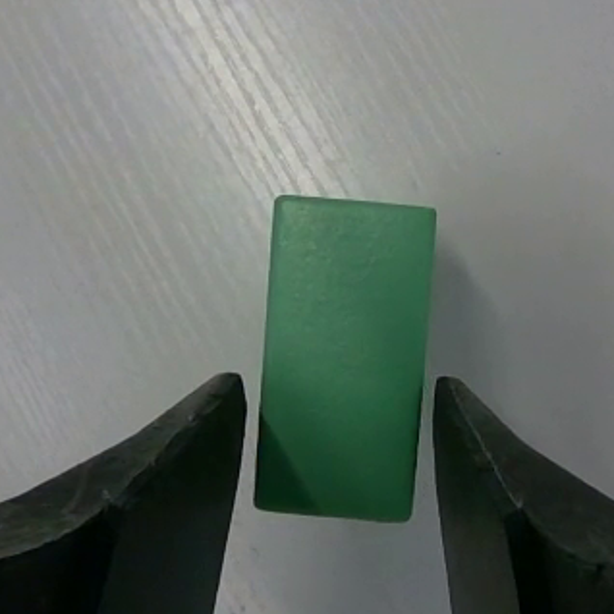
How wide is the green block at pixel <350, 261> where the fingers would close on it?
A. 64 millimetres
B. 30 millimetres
B
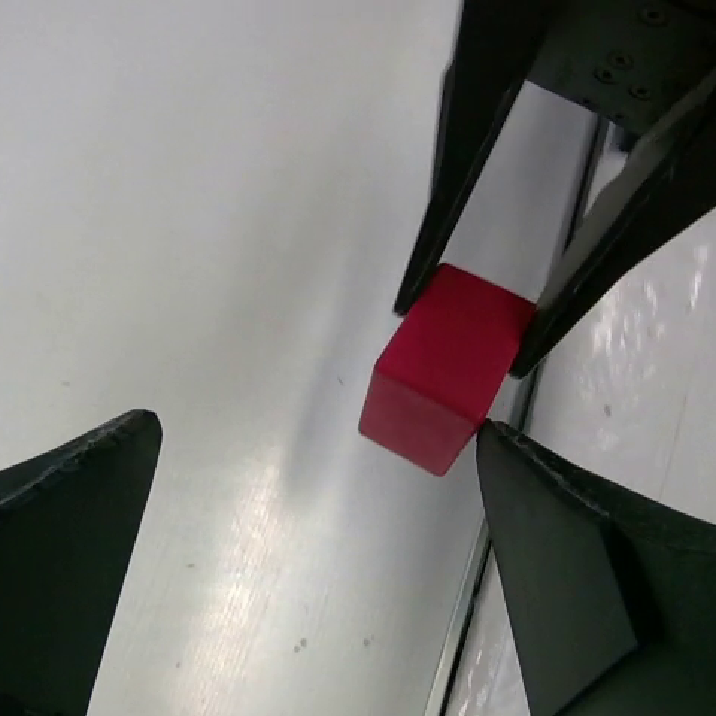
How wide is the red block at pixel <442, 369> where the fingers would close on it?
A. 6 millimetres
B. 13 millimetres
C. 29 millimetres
C
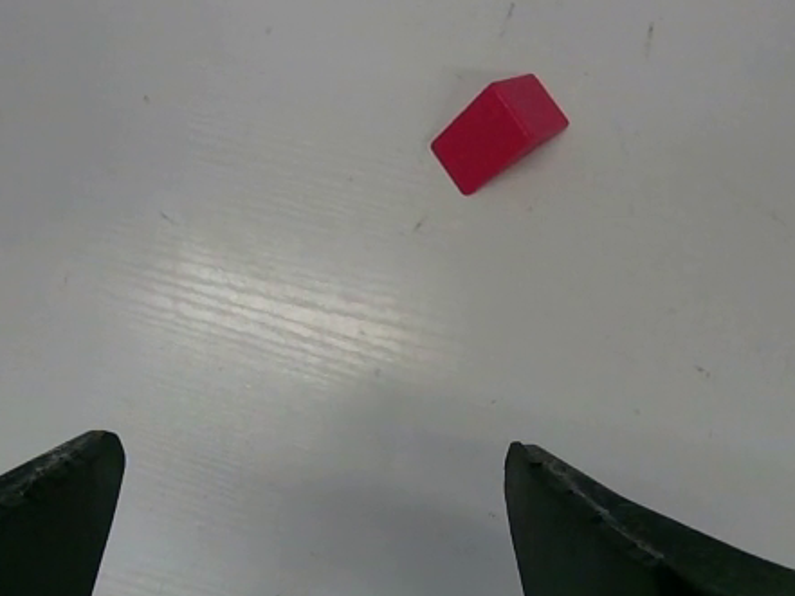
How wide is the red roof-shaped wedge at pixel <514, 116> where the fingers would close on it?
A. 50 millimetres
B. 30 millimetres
B
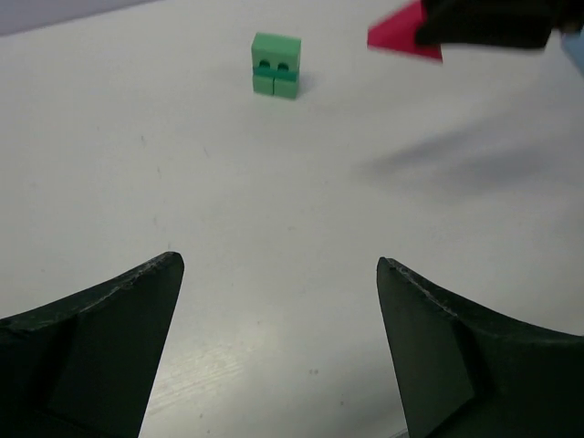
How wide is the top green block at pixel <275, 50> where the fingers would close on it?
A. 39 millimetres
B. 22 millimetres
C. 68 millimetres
A
